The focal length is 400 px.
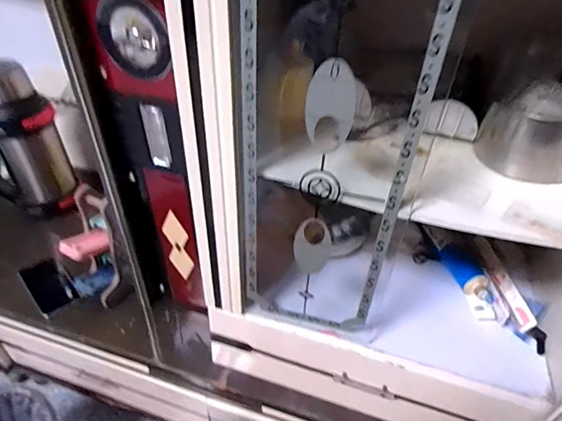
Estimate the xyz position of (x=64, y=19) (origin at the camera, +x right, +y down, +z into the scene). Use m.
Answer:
(-0.253, -0.224, 0.477)

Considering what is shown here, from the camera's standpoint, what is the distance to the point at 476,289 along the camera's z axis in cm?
63.8

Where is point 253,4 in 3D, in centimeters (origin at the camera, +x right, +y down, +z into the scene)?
(-2.4, -17.9, 34.9)

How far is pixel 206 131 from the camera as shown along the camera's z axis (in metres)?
0.436

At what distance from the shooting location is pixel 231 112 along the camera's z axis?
41.4 centimetres

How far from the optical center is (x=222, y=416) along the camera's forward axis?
82.4cm

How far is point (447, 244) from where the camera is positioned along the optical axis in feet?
2.310

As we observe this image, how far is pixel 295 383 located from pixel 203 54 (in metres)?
0.573

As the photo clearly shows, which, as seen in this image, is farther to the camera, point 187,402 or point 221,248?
point 187,402

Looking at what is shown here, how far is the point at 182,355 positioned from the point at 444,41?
81.0 centimetres

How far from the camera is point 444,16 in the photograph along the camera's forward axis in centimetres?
31.5

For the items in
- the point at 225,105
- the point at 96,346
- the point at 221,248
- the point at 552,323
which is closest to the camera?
the point at 225,105

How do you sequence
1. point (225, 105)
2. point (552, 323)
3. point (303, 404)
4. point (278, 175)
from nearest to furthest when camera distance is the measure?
1. point (225, 105)
2. point (278, 175)
3. point (552, 323)
4. point (303, 404)

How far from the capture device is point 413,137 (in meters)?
0.383

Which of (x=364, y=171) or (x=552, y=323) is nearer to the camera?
(x=364, y=171)

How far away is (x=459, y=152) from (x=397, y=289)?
0.277 m

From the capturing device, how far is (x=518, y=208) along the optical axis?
0.442m

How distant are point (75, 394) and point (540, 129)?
1138mm

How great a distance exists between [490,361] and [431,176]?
0.339 m

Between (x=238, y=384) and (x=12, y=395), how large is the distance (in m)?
0.439

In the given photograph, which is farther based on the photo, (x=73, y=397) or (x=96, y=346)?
(x=73, y=397)

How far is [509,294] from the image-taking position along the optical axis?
646mm

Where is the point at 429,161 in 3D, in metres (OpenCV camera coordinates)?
(0.195, -0.064, 0.519)
